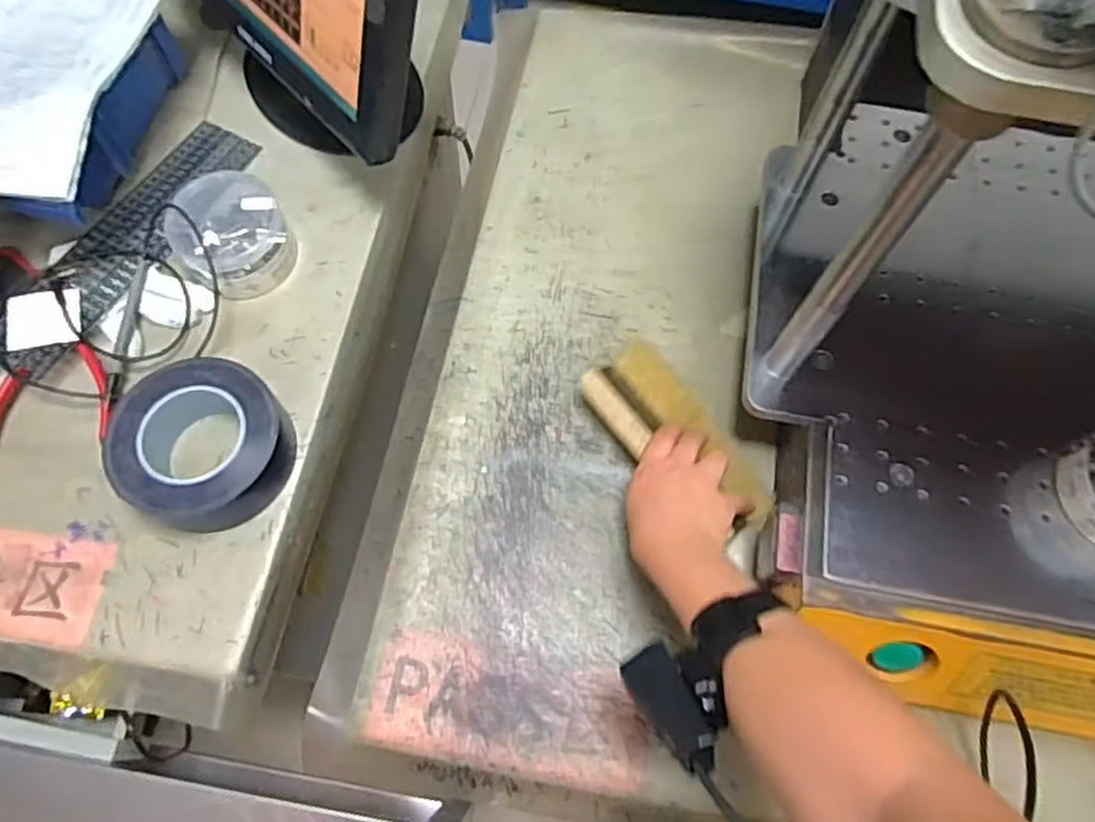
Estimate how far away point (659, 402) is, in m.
0.606
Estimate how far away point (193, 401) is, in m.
0.577
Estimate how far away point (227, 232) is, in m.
0.640
